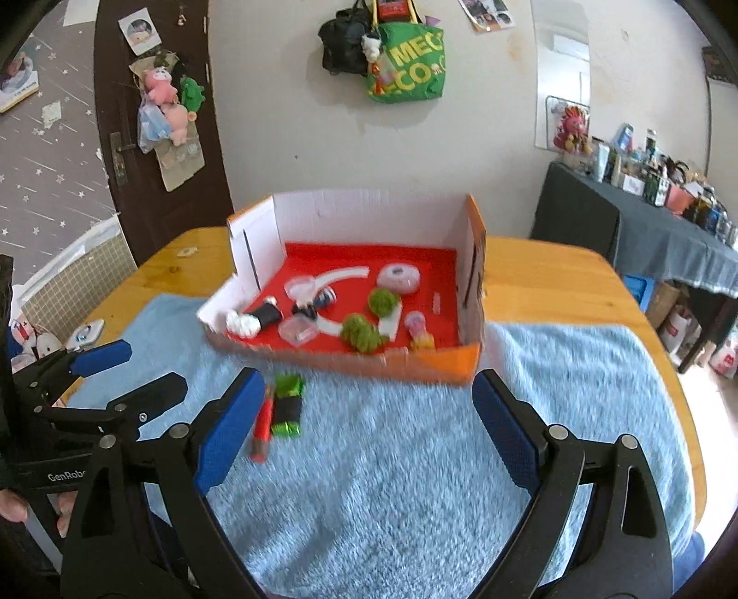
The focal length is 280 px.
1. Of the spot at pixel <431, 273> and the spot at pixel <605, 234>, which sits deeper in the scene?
spot at pixel <605, 234>
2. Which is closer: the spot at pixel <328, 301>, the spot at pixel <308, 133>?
spot at pixel <328, 301>
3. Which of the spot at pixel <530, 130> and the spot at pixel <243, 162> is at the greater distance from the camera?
spot at pixel <243, 162>
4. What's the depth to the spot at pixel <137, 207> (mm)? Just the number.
956
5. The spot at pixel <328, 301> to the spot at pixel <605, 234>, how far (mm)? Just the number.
829
